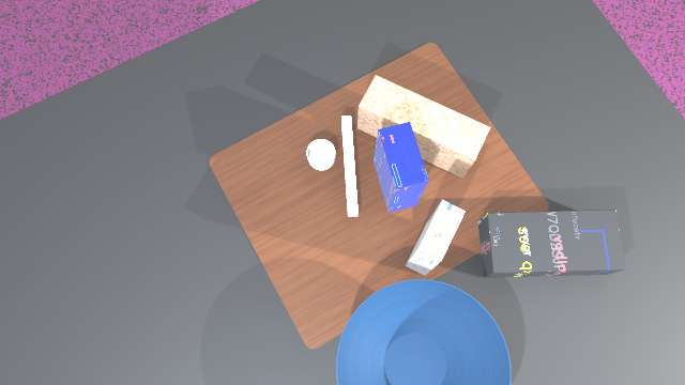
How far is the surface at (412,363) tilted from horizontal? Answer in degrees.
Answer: 0 degrees
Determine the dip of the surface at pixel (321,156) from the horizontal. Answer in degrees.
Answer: 0 degrees
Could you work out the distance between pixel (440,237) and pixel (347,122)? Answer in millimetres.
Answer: 224 millimetres
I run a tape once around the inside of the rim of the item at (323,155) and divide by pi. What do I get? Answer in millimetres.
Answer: 34 millimetres
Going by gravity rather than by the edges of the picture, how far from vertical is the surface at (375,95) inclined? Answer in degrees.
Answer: 90 degrees
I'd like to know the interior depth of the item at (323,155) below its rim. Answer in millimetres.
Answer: 16 millimetres
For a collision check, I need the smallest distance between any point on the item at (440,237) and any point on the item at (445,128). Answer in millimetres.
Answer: 78 millimetres
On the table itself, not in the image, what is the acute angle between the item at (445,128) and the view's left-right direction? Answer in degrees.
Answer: 27 degrees
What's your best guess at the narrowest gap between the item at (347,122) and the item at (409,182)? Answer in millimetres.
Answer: 25 millimetres
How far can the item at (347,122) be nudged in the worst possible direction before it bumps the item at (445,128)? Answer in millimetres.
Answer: 8 millimetres
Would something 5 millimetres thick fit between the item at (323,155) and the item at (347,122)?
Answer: Yes
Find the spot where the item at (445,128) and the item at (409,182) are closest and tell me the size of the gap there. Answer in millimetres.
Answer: 8 millimetres
